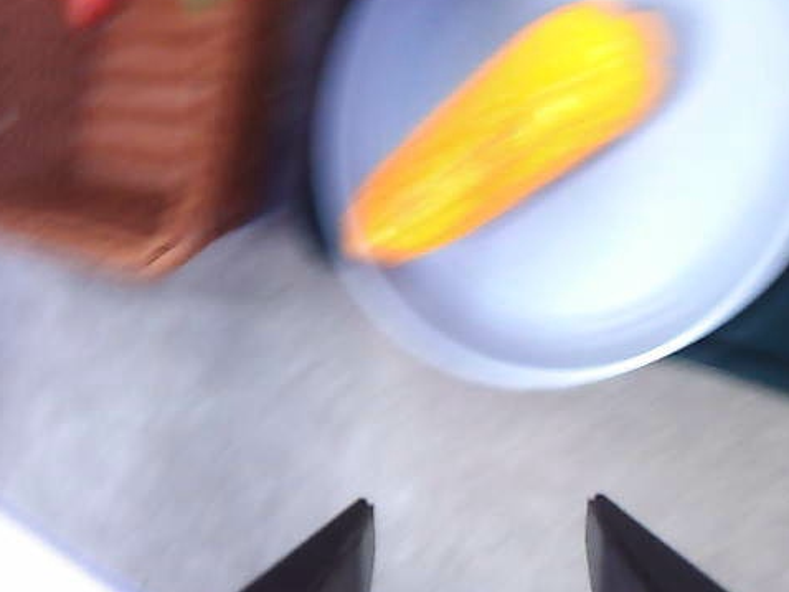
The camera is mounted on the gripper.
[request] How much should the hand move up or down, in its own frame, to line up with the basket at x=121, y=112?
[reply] Up by 4.0 cm
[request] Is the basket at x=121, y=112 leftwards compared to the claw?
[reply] Yes
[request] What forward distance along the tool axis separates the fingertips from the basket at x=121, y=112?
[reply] 33.5 cm
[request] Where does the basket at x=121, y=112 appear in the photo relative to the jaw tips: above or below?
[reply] Above
